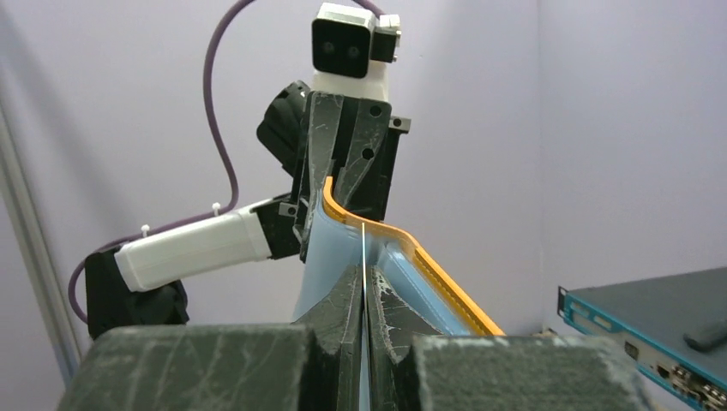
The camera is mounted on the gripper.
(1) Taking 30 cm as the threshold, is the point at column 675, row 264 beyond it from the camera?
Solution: Yes
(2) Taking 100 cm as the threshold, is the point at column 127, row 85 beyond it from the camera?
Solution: No
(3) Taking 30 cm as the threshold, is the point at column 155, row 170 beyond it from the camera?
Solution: Yes
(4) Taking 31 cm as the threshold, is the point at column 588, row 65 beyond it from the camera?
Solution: Yes
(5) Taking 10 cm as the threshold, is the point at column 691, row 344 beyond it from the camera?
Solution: Yes
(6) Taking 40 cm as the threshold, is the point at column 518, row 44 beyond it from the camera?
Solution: Yes
